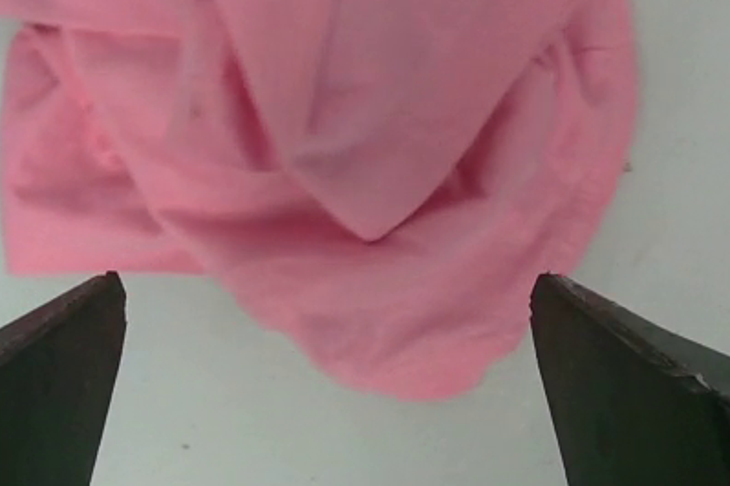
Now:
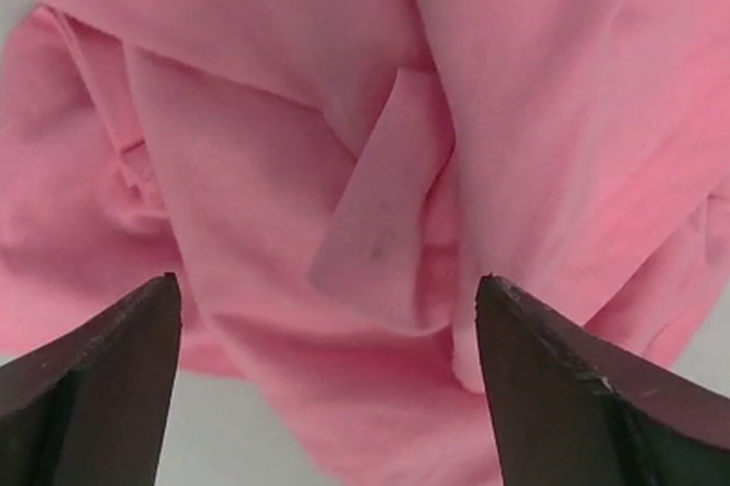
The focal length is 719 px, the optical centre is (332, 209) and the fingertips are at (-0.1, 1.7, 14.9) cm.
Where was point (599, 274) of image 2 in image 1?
[452, 125]
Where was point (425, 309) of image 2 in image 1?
[257, 154]
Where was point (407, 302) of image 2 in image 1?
[237, 148]
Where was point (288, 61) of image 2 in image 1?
[150, 10]
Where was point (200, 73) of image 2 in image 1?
[110, 37]
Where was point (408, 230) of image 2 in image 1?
[214, 92]
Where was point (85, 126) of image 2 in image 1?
[55, 95]
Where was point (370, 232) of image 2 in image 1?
[185, 97]
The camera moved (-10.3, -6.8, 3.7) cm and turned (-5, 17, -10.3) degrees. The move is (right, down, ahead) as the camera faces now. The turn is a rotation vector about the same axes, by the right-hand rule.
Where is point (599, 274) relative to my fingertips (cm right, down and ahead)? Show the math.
Match in image 1: (452, 125)
Lens distortion: small
With the camera's turn undone = (452, 125) rotated by (5, -17, 10.3) degrees = (257, 65)
Disparity in x = 257 - 599 = -342 px
Pixels from centre = 257 - 332 = -75 px
Depth = (focal length * move right - pixels from centre * move ahead) / disparity = (719 * (-10.3) - (-75) * 3.7) / (-342) = (-7405.7 - (-277.5)) / (-342) = -7128.2 / (-342) = 20.8 cm
Right of the camera = (x - centre x) * depth / focal length = (599 - 332) * 20.8 / 719 = 7.7 cm
Down from the camera = (y - centre y) * depth / focal length = (274 - 209) * 20.8 / 719 = 1.9 cm
Offset = (right, down, depth) - fingertips = (7.7, 1.9, 20.8) - (-0.1, 1.7, 14.9) = (7.8, 0.2, 5.9) cm
Between the fingers? no
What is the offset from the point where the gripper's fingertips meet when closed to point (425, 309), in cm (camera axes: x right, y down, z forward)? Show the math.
Match in image 1: (257, 154)
Lens distortion: small
With the camera's turn undone = (257, 154) rotated by (5, -17, 10.3) degrees = (45, 49)
Disparity in x = 45 - 425 = -380 px
Pixels from centre = 45 - 332 = -287 px
Depth = (focal length * move right - pixels from centre * move ahead) / disparity = (719 * (-10.3) - (-287) * 3.7) / (-380) = (-7405.7 - (-1061.9)) / (-380) = -6343.8 / (-380) = 16.7 cm
Right of the camera = (x - centre x) * depth / focal length = (425 - 332) * 16.7 / 719 = 2.2 cm
Down from the camera = (y - centre y) * depth / focal length = (309 - 209) * 16.7 / 719 = 2.3 cm
Offset = (right, down, depth) - fingertips = (2.2, 2.3, 16.7) - (-0.1, 1.7, 14.9) = (2.3, 0.6, 1.8) cm
Between the fingers? maybe
